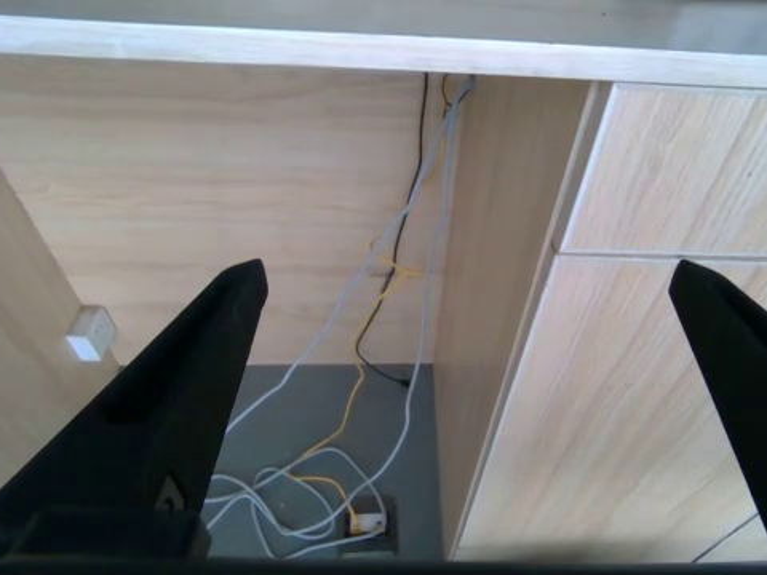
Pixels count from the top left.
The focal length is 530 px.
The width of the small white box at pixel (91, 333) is 8.6 cm.
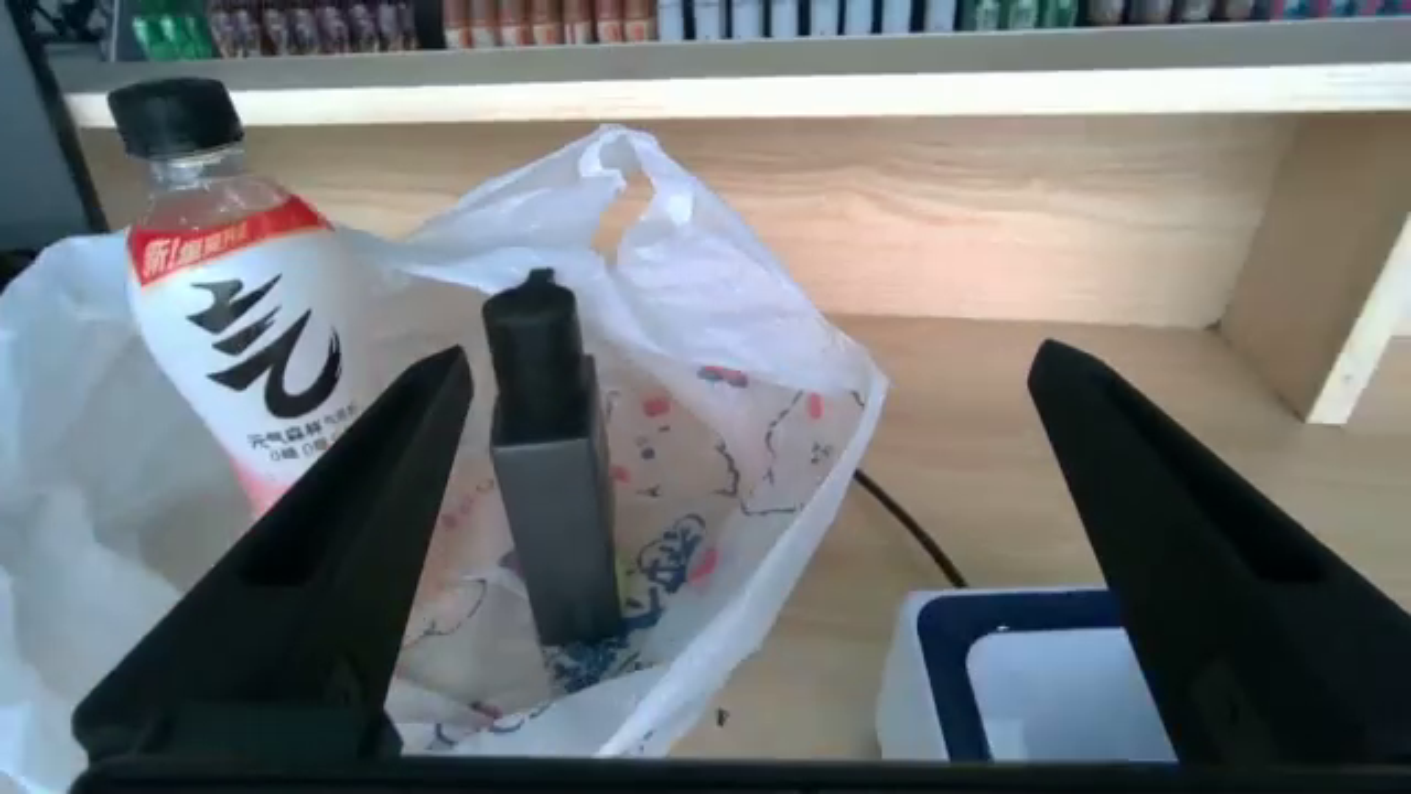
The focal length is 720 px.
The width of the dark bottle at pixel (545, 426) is 3.5 cm.
